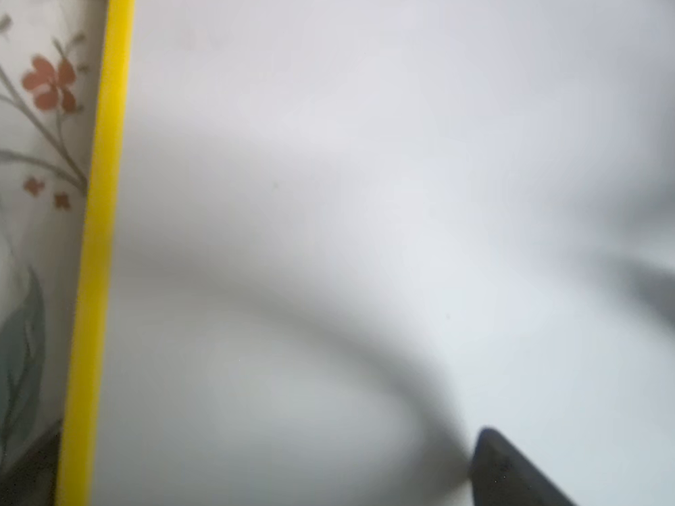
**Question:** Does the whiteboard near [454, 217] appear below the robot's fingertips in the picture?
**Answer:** No.

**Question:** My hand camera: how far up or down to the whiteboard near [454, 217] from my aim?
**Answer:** Up 3.8cm.

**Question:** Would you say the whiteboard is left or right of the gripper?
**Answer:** Right.

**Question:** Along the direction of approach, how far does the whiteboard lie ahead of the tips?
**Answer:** 2.6cm.

